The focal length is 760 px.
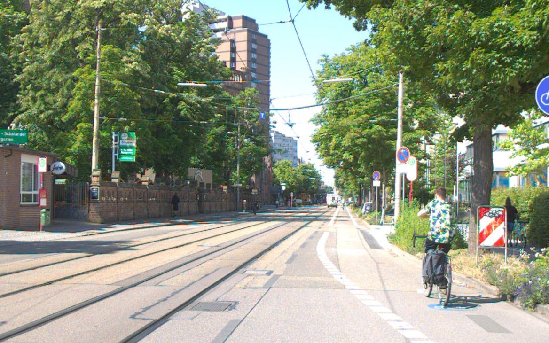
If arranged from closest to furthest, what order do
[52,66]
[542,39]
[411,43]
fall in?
[542,39] → [411,43] → [52,66]

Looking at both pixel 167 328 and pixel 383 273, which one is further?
pixel 383 273

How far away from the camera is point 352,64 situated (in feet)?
182

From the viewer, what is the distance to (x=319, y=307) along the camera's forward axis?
415 inches

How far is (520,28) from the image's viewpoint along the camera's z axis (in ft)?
39.1

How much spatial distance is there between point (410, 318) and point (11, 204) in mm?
26954

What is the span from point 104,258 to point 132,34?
36935 mm

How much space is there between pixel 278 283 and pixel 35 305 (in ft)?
14.9

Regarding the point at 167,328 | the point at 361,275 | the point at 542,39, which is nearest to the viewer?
the point at 167,328

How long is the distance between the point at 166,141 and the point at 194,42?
10073mm

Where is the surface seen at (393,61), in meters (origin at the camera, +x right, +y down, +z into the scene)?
(2.62, -2.31, 16.80)

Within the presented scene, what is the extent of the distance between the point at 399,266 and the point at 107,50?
108 ft

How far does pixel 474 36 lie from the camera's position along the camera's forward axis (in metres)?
12.4

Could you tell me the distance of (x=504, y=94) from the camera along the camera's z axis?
55.3 ft

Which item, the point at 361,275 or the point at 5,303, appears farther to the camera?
the point at 361,275

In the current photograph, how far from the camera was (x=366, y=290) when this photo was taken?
1283 cm

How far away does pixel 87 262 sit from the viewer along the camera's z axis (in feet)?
58.7

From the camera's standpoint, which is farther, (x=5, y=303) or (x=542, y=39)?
(x=542, y=39)

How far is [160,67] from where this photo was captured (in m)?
56.9

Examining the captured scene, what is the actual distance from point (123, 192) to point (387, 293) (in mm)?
35993

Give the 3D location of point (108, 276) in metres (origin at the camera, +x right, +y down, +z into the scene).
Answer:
(-3.26, 1.96, 14.80)

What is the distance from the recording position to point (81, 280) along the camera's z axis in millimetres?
13913

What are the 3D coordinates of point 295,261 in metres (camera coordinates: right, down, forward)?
(0.52, 2.10, 18.54)
